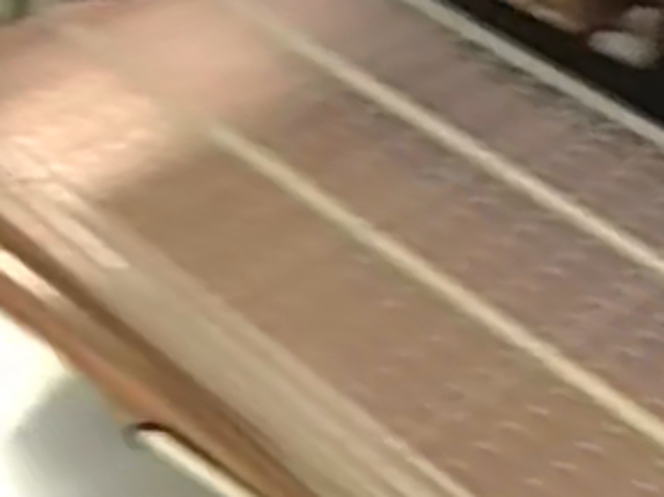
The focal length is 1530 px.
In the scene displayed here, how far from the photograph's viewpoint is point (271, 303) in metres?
0.816

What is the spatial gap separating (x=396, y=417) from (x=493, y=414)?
0.164ft

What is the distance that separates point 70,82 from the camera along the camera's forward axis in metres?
0.952

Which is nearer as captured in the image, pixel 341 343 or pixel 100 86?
pixel 341 343

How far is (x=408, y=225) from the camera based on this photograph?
2.873 feet

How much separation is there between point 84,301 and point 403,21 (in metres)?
0.339

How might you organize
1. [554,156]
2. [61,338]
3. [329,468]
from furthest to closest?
1. [554,156]
2. [61,338]
3. [329,468]

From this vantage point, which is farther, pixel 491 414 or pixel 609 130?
pixel 609 130

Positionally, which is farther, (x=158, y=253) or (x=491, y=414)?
(x=158, y=253)

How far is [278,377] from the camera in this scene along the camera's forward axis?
30.49 inches

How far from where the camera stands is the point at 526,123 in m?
0.952

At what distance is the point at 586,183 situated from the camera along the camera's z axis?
90.1 centimetres

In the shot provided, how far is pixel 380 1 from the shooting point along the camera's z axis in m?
1.069

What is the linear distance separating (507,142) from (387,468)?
0.951 ft

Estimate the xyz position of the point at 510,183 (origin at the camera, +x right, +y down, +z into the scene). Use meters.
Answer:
(0.106, -0.039, 0.909)

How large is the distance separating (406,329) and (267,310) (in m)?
0.073

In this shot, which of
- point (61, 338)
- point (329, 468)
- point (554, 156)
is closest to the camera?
point (329, 468)

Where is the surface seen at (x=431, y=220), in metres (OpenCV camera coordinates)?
(0.057, -0.016, 0.878)

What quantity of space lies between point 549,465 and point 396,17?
0.428 metres

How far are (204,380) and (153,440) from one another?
4.0 centimetres

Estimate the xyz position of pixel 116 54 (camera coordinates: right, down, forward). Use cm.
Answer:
(-13.6, -12.3, 100.1)

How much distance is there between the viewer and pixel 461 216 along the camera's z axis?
885mm

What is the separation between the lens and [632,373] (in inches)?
30.45
